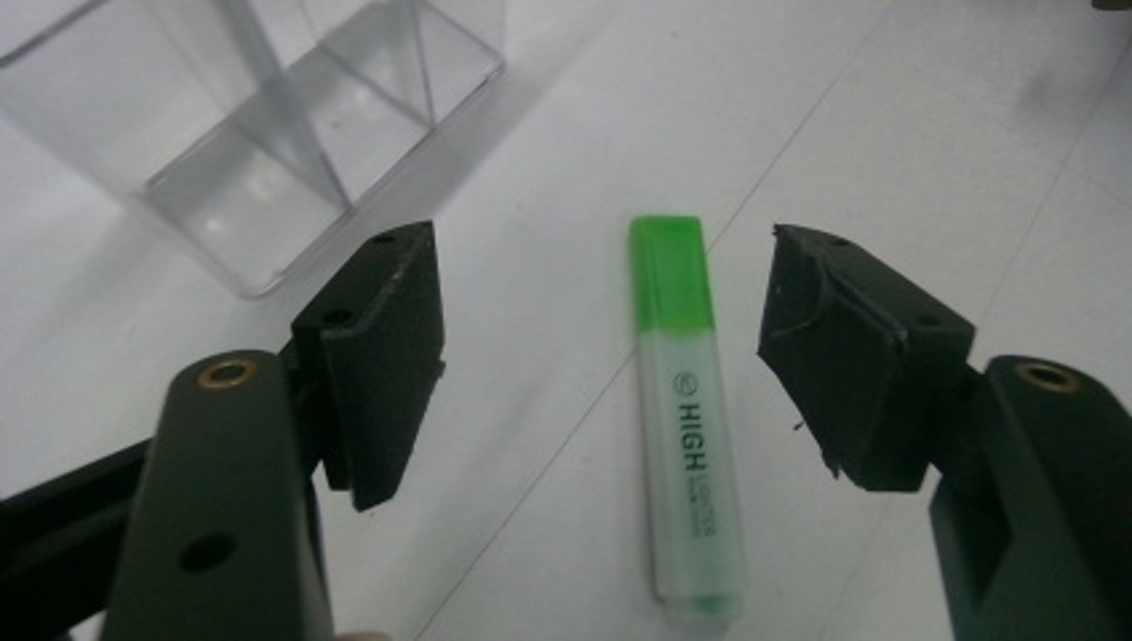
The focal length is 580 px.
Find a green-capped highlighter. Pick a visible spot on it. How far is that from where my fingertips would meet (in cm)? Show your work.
Where the fingertips would meet: at (591, 295), depth ≈ 10.8 cm
Green-capped highlighter: at (692, 506), depth ≈ 16.2 cm
Forward = object depth − fingertip depth = 16.2 − 10.8 = 5.4 cm
Right of the fingertips ≈ 3.1 cm
Down from the fingertips ≈ 5.6 cm
Straight-line distance = √(forward² + right² + down²) = √(5.4² + 3.1² + 5.6²) = 8.4 cm
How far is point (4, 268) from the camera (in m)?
0.178
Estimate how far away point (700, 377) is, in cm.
17.4
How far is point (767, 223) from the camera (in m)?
0.208
